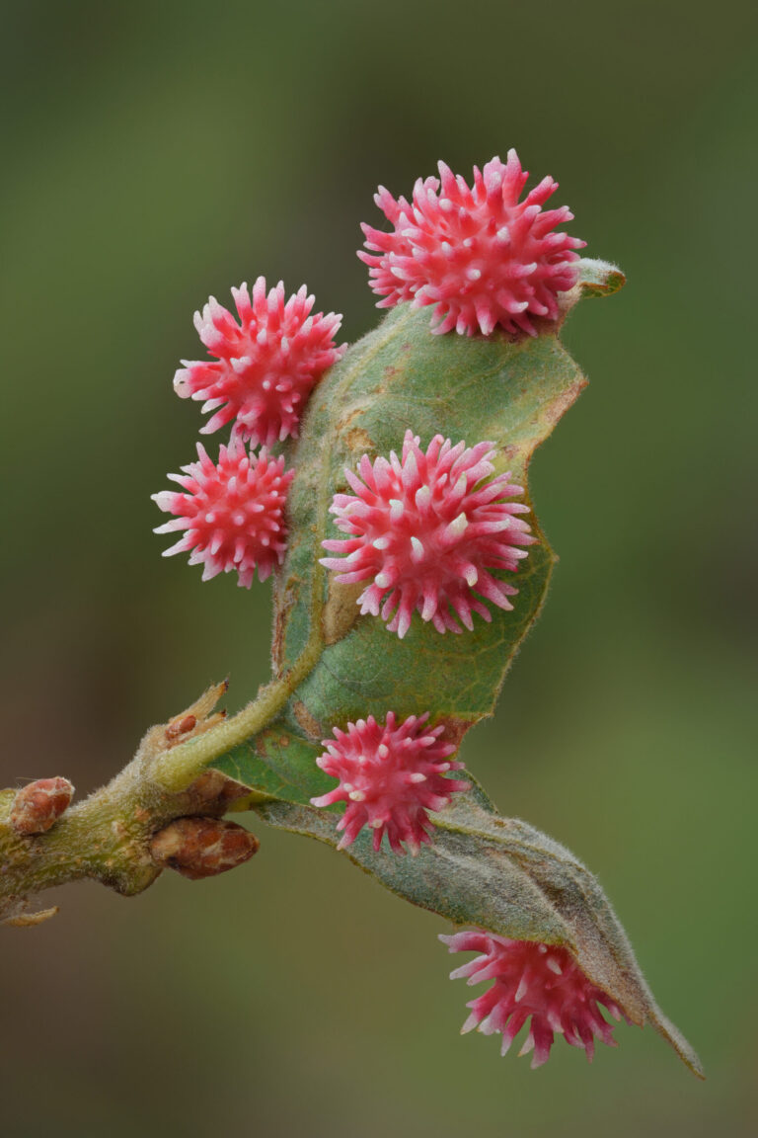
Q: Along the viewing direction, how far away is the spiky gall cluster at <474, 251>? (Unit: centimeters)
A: 8.4
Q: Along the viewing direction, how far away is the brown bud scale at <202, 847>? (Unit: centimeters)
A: 9.0
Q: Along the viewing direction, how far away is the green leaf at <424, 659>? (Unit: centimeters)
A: 8.4
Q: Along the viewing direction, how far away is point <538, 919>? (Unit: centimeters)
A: 8.6
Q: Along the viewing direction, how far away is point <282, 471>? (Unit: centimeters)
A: 9.0
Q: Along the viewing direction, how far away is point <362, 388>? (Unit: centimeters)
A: 8.7
